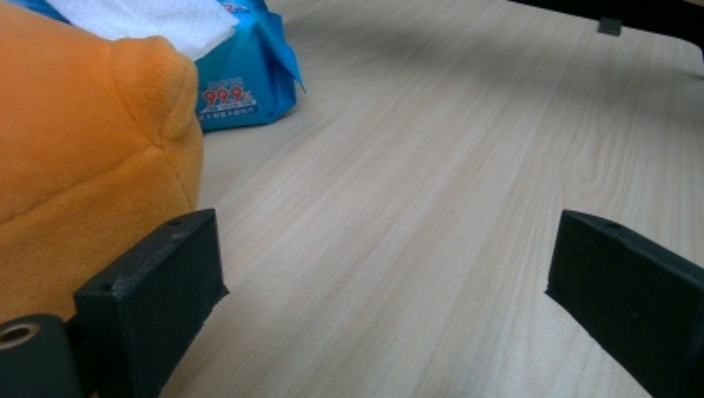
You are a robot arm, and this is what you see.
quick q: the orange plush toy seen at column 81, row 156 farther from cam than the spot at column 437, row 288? no
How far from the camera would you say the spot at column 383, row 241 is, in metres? 0.17 metres
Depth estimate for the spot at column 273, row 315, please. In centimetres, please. 14 centimetres
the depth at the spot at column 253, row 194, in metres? 0.19 metres
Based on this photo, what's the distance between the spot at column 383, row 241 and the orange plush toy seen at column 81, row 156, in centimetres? 12 centimetres
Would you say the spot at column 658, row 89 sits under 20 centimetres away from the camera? no
